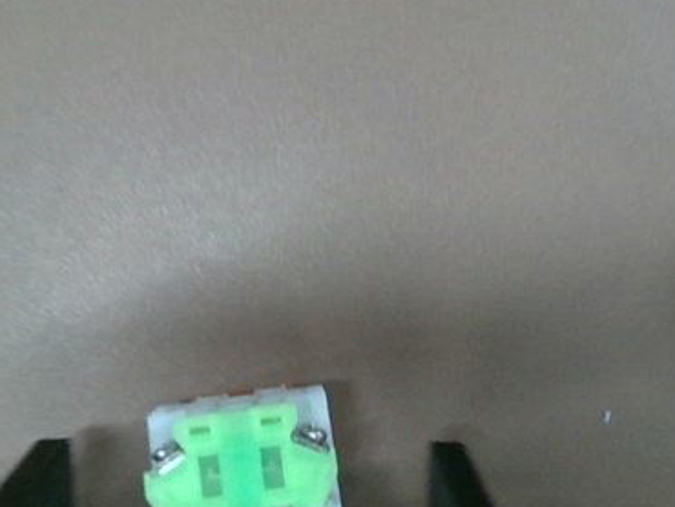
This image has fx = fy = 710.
Estimate depth: the point at column 639, row 68. Reply in plain English.

About 17.9 centimetres from the camera.

I'm wondering how far the grey-white green-marked button at column 243, row 495 is from the point at column 26, row 318. Reply in plain English.

About 6.8 centimetres apart.

Compute the depth of the grey-white green-marked button at column 243, row 495 in camera coordinates. Reply in plain English.

Looks like 14.0 centimetres.

What distance is the point at column 643, row 445 from the camera at? Reply in plain English.

The depth is 17.5 centimetres.

Depth to the point at column 396, row 376, please. Reply in plain English.

17.0 centimetres, roughly.

